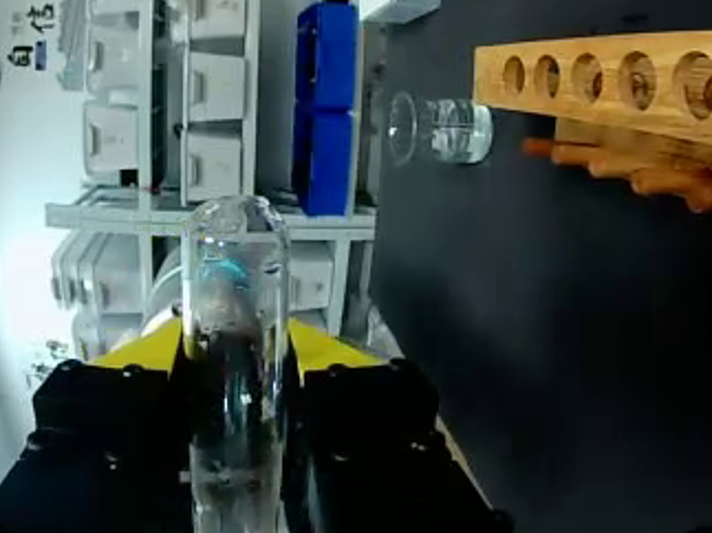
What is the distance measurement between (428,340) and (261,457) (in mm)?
460

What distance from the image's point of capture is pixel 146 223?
1.756m

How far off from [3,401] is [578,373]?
11.625 ft

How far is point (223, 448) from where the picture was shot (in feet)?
0.368

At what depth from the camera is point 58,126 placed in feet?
6.453

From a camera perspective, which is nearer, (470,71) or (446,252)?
(470,71)

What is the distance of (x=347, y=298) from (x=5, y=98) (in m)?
2.132

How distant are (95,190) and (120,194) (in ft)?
0.569

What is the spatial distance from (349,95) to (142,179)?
890 mm

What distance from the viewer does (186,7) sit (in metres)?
1.392

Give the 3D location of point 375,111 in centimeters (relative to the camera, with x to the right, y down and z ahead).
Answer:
(10.9, -72.6, 212.5)

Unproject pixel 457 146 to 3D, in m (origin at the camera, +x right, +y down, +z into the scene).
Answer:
(0.092, -0.101, 0.395)

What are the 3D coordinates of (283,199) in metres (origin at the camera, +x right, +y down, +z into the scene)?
(-0.356, -0.330, 2.244)

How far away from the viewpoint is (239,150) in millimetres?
1720

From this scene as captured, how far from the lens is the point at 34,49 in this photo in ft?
5.809

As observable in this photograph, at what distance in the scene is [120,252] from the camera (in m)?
1.917

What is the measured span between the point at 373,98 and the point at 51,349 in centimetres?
241.7

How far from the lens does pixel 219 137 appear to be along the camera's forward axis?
1676 millimetres

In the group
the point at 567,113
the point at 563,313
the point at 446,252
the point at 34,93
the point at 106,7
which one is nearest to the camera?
the point at 567,113

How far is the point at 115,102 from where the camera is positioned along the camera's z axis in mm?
1663

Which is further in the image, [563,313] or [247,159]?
[247,159]

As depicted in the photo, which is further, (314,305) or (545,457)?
(314,305)

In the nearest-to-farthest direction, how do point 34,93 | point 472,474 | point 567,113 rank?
point 567,113, point 472,474, point 34,93
